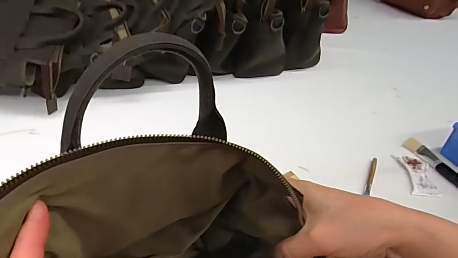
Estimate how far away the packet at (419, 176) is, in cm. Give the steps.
Opposite edges: (391, 155), (440, 195)
Physical size ≈ 10.6 cm
Size in the image = √((440 − 391)² + (195 − 155)²) = 63 px
Focal length ≈ 320 px
Depth = focal length × physical size ÷ size in the image = 320 × 10.6 ÷ 63 = 53.8 cm
